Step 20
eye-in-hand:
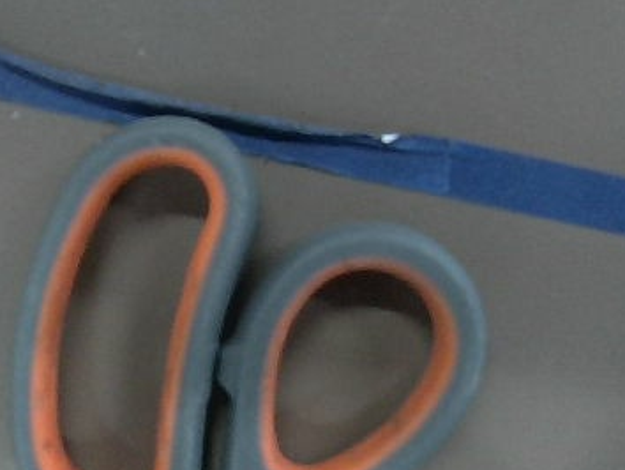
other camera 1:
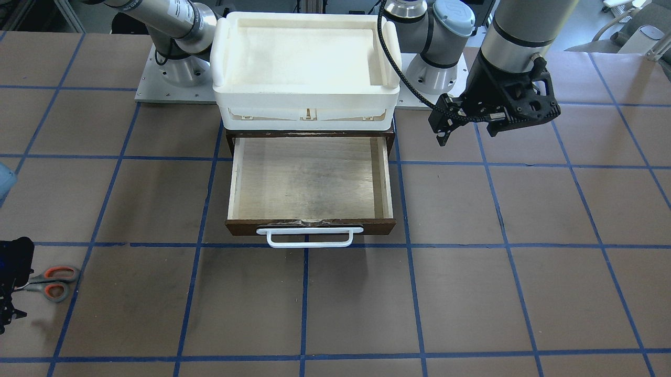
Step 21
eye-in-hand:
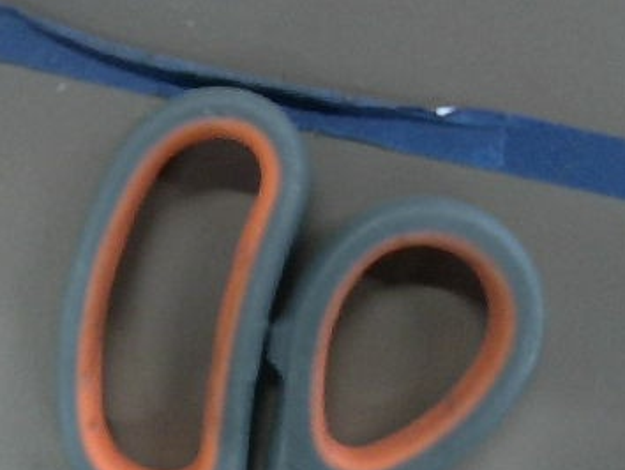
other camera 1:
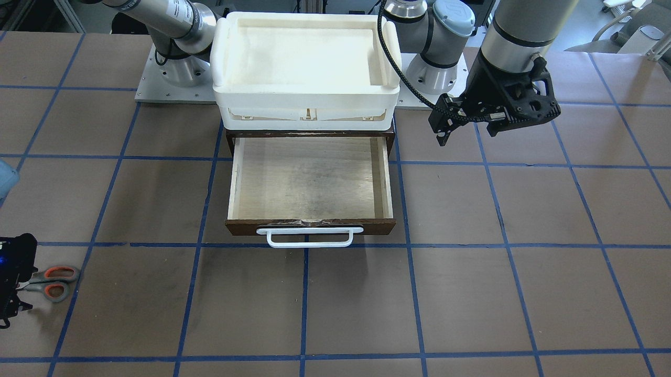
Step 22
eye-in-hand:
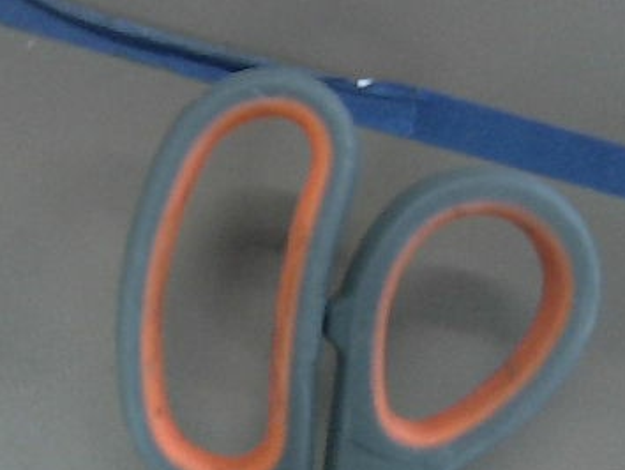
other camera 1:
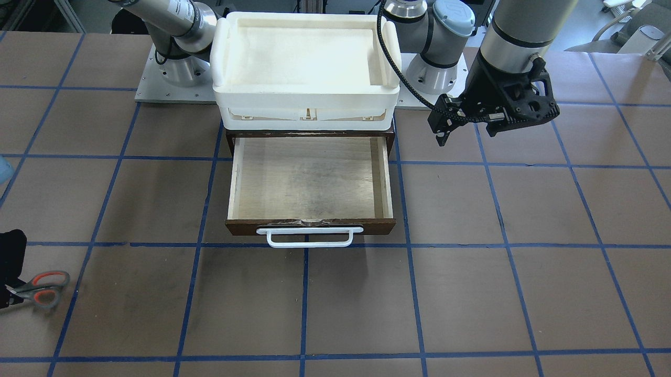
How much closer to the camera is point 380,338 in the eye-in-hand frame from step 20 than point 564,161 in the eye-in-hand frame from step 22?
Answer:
2.5 cm.
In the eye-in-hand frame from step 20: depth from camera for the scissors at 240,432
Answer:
13.8 cm.
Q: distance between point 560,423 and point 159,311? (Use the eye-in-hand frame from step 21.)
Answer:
7.4 cm.
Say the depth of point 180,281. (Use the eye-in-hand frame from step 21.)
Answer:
14.2 cm.
